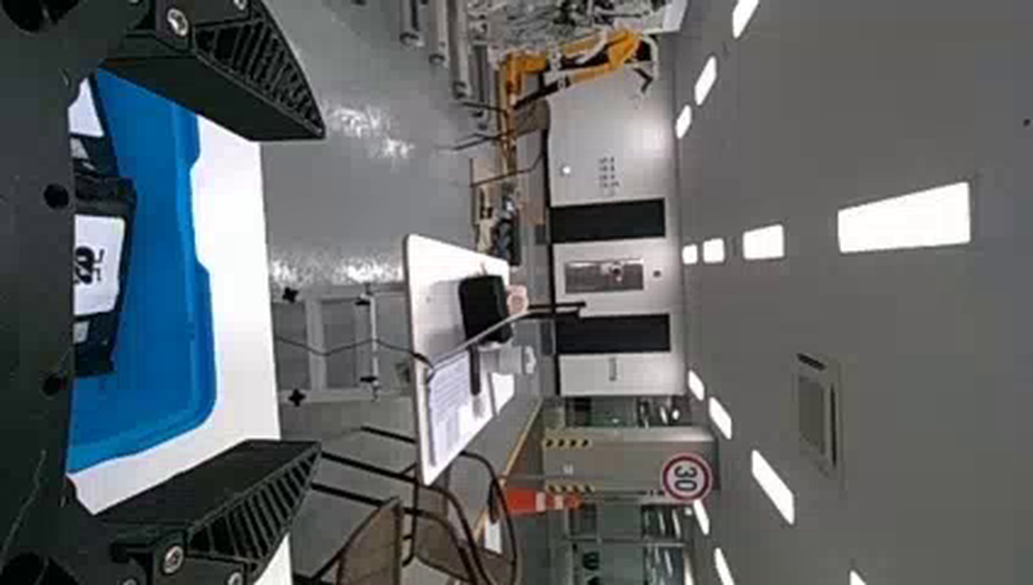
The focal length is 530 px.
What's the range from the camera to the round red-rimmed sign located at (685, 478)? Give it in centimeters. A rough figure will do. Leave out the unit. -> 477
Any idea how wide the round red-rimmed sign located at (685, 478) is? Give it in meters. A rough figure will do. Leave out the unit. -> 0.44
